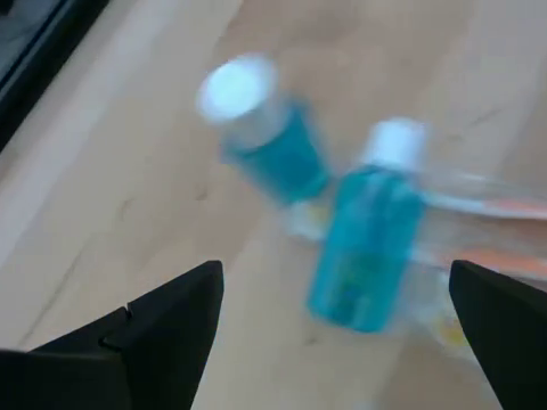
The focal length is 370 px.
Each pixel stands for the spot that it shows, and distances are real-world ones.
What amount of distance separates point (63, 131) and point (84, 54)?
0.061 metres

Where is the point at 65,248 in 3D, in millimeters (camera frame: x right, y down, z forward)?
(-123, 26, 228)

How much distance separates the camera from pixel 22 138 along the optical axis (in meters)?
0.268

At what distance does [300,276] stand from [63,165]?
175 millimetres

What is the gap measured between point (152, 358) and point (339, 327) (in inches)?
4.49

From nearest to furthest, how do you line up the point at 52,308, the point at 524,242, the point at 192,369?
the point at 192,369 < the point at 524,242 < the point at 52,308

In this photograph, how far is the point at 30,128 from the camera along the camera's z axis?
269 mm

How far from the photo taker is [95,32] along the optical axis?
278 mm

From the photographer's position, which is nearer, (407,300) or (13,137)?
(407,300)

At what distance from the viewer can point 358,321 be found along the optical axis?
149mm

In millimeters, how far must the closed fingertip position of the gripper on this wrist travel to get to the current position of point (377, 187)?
54

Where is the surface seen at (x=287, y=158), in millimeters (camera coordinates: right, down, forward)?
(6, -18, 146)

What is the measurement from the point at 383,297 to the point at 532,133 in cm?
10.5

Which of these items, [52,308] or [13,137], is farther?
[13,137]

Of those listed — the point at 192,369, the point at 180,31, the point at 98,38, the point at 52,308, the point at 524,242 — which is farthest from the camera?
the point at 98,38

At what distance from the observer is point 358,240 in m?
0.148

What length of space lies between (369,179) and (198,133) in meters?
0.115

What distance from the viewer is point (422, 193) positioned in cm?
17.1

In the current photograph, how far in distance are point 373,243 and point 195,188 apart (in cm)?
10.9

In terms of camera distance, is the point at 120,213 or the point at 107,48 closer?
the point at 120,213

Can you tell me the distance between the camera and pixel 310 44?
0.216m

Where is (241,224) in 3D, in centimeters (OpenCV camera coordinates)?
(-1.7, 1.1, 19.7)

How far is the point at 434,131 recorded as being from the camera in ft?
0.585

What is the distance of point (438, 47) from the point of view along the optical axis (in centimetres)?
19.0

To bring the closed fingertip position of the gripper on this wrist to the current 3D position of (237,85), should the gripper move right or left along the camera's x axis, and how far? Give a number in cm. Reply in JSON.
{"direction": "left", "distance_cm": 2.9}

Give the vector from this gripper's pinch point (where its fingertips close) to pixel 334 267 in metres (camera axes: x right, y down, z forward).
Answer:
(0.007, 0.006, 0.043)

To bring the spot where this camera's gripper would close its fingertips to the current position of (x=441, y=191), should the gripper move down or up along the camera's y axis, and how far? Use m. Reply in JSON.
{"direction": "up", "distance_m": 0.026}
